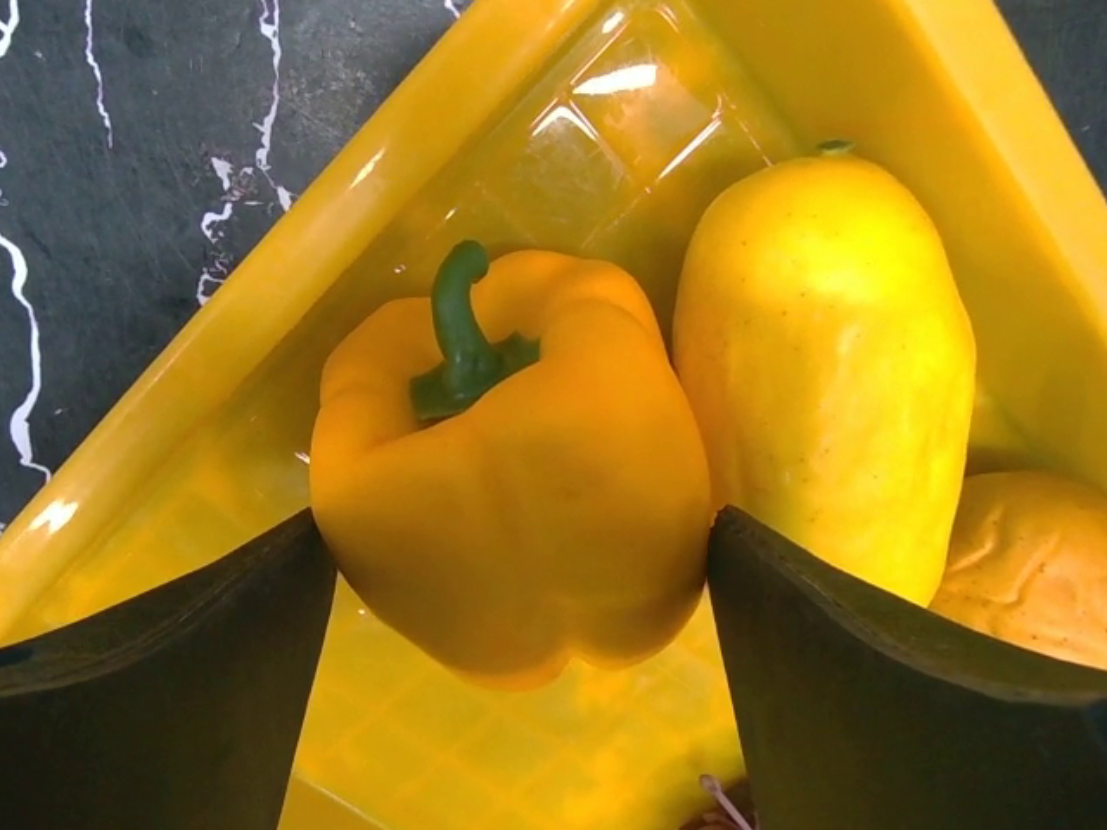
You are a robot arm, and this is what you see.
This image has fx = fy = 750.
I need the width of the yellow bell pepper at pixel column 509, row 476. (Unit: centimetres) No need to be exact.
6 centimetres

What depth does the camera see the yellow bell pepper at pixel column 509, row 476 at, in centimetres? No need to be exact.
11 centimetres

